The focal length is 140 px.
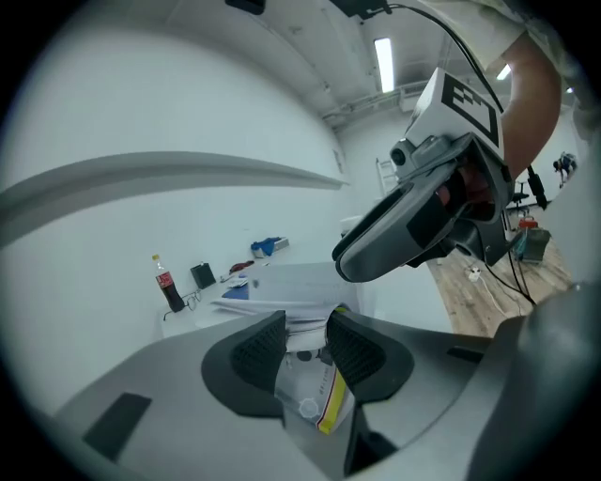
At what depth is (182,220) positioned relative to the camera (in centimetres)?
69.0

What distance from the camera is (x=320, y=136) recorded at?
2.461 metres

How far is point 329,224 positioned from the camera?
2464 mm

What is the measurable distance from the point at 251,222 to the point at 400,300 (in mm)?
1124

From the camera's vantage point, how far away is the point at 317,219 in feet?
7.007

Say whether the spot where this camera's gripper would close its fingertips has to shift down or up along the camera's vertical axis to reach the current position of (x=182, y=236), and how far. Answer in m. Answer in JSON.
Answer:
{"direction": "up", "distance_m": 0.081}

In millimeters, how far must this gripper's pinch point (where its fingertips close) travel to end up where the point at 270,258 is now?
832

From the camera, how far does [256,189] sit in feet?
4.027

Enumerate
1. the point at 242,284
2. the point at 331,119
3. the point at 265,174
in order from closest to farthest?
the point at 242,284 < the point at 265,174 < the point at 331,119

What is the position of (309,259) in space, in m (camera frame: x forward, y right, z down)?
(0.687, 0.027, 0.093)

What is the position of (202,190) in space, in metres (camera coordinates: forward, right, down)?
(0.808, -0.686, -0.343)

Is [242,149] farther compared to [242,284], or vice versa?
[242,149]

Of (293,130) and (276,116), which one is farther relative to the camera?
(293,130)

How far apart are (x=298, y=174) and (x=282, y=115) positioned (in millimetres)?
826

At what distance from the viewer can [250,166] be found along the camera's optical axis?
1.125 m

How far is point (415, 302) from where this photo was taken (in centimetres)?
22.3

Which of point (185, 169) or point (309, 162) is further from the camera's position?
point (309, 162)

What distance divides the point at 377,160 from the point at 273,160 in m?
3.375

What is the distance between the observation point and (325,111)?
2637 millimetres

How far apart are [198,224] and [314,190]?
1.799m

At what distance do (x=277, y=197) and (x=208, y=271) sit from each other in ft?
3.287

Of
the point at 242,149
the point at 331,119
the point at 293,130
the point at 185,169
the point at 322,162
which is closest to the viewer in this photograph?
the point at 185,169

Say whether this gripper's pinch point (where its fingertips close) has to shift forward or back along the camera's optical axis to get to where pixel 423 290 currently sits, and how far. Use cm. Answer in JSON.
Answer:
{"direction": "forward", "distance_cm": 13.3}

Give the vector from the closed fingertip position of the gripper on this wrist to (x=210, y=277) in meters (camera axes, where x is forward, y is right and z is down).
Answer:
(0.606, -0.543, 0.158)

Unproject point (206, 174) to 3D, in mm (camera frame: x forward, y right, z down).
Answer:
(832, -692, -473)

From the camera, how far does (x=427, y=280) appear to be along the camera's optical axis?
0.265 metres

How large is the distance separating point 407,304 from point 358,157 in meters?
4.316
